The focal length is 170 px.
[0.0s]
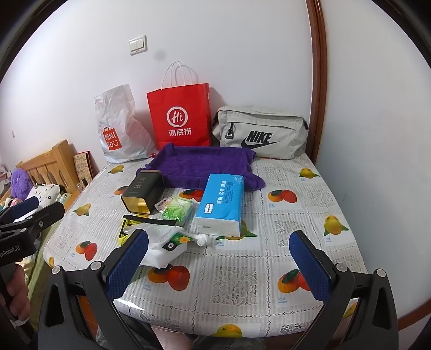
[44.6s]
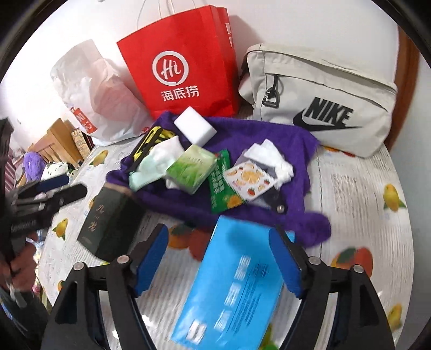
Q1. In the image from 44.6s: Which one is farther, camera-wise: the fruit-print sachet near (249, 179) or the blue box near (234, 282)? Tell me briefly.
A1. Looks like the fruit-print sachet.

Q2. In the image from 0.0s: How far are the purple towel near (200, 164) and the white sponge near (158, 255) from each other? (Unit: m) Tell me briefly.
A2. That's roughly 0.392 meters.

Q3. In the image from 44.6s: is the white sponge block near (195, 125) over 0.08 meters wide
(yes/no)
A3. no

